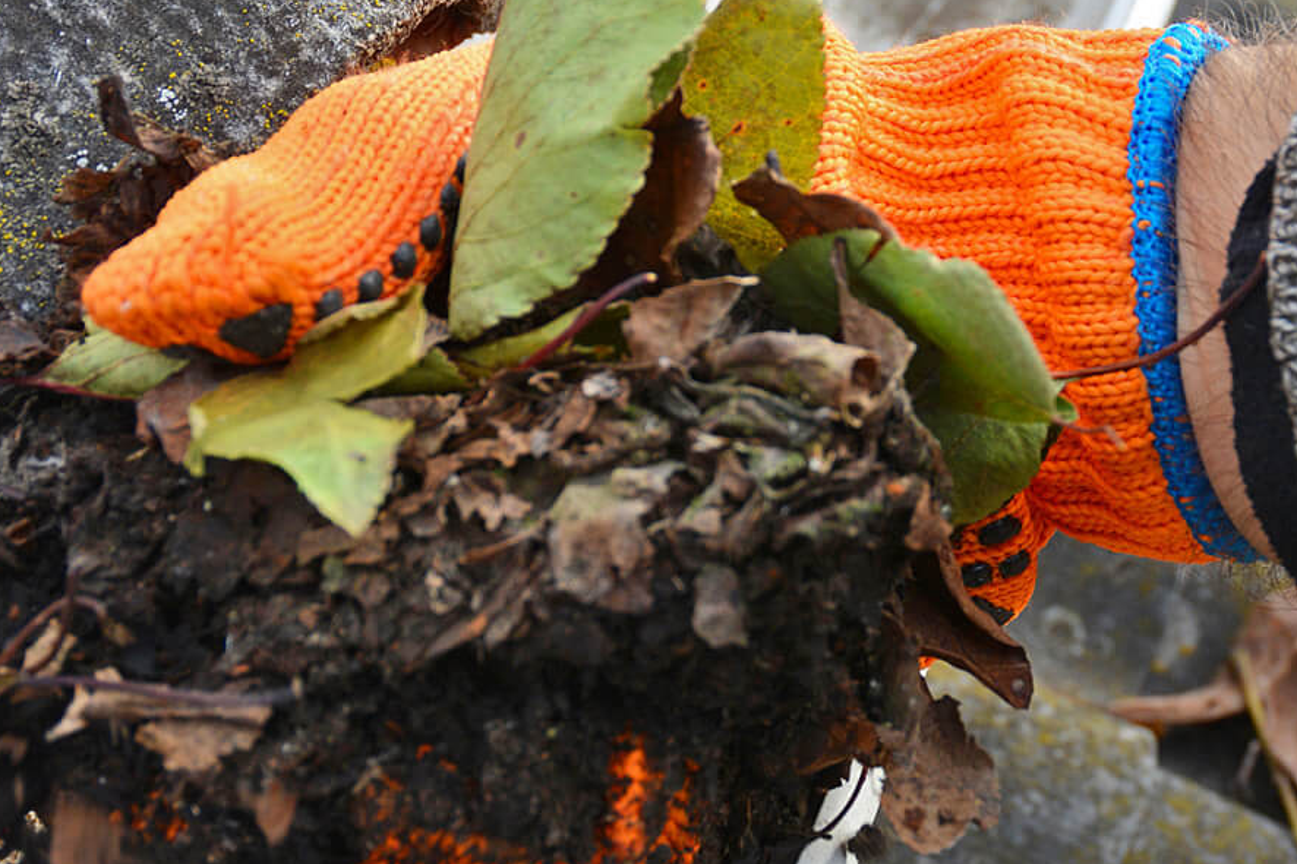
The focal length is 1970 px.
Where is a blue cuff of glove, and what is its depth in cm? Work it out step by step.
Pixel: (1163, 276)
Opposite edges: (1157, 41), (1206, 554)
Apparent size = sqrt((1206 - 1157)^2 + (554 - 41)^2) = 515 px
Physical size ≈ 8.9 cm
Depth = focal length * physical size / apparent size = 1970 * 8.9 / 515 = 34.0 cm
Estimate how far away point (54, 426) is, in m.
0.288
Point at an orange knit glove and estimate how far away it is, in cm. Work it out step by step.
Pixel: (887, 141)
Opposite edges: (120, 249), (1171, 267)
Apparent size = sqrt((1171 - 120)^2 + (267 - 249)^2) = 1051 px
Physical size ≈ 18.1 cm
Depth = focal length * physical size / apparent size = 1970 * 18.1 / 1051 = 33.9 cm
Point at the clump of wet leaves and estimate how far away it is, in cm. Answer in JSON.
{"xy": [417, 520], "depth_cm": 26.1}
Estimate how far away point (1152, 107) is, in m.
0.348
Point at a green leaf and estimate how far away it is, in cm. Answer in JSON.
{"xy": [570, 78], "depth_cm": 28.1}
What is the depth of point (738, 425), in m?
0.266
